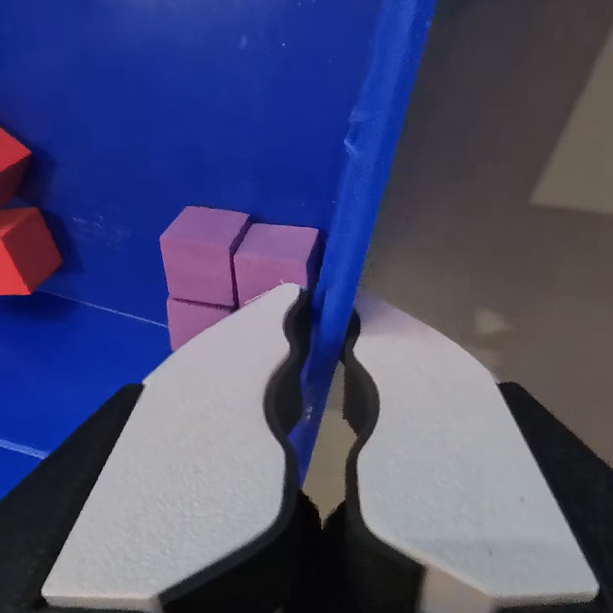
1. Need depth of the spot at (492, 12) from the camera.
Approximately 15.9 cm.
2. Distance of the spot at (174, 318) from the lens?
Approximately 21.0 cm.
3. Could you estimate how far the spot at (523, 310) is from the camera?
Approximately 20.8 cm.
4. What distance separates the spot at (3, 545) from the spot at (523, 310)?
Approximately 18.6 cm.
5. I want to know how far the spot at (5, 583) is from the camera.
Approximately 6.5 cm.
